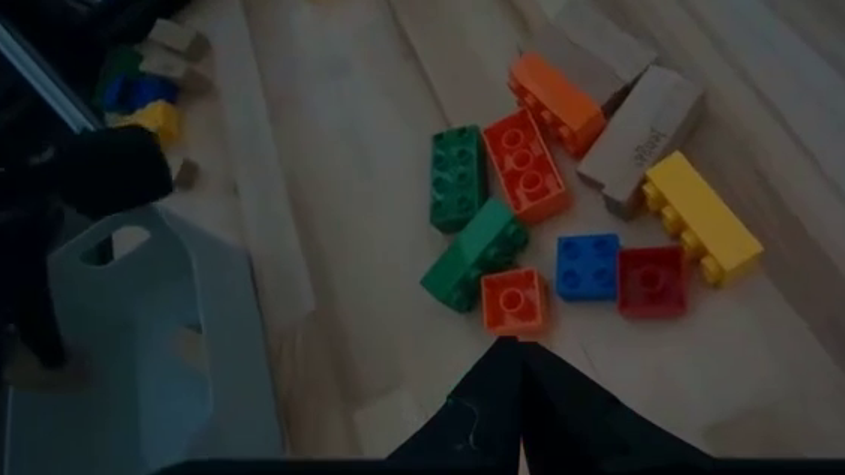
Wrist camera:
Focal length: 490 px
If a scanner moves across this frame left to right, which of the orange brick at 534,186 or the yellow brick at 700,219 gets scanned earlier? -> the orange brick
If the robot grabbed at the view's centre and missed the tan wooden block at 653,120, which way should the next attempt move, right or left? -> right
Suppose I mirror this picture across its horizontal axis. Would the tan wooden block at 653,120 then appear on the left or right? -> right
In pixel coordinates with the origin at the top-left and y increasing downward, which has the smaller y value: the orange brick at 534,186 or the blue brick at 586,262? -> the orange brick
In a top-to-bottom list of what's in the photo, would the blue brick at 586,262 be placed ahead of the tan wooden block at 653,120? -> no
